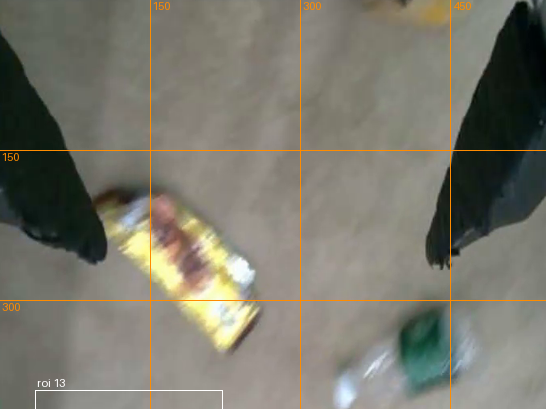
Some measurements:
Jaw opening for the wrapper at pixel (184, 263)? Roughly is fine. 3 inches
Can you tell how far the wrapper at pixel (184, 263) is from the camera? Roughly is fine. 17 inches
